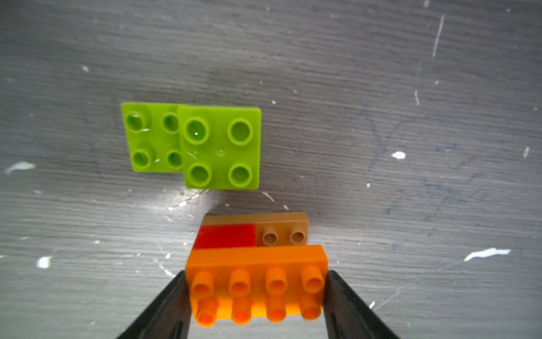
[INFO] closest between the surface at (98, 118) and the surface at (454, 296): The surface at (98, 118)
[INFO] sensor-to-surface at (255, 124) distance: 2.7 inches
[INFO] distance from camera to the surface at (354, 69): 3.6 inches
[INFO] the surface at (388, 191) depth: 4.4 inches
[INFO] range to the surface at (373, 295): 5.5 inches
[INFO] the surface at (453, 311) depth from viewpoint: 5.8 inches
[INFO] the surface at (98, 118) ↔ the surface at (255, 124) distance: 3.3 inches
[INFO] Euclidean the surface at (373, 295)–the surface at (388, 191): 3.1 inches
